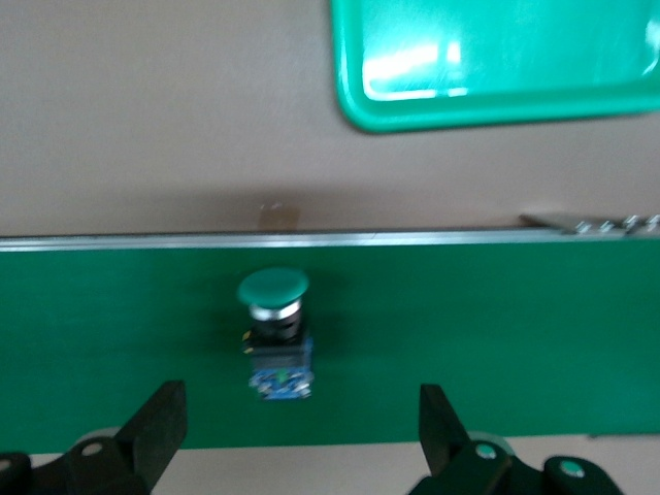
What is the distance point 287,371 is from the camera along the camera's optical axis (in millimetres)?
232

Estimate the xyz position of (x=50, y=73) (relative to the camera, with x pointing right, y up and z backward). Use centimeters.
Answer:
(-19.8, 12.3, -27.7)

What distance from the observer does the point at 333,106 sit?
287 mm

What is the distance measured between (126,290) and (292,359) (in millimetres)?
112

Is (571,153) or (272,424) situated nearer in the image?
(272,424)

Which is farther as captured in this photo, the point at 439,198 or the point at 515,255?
the point at 439,198

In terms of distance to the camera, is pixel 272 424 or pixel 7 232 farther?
pixel 7 232

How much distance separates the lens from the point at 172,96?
0.283m

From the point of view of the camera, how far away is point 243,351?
0.849 ft

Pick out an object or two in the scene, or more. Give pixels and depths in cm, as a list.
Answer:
- green tray (495,62): 28.3 cm
- conveyor belt (464,341): 26.3 cm

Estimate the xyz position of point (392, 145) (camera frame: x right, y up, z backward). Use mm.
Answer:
(44, 77, -296)

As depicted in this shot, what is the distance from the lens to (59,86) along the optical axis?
279 mm

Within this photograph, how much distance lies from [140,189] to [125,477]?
0.824 ft

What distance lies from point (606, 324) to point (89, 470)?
0.296m

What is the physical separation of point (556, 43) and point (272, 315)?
27.2 centimetres

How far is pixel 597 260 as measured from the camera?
0.253 m

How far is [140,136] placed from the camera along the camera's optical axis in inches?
11.41

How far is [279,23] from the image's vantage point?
272 mm
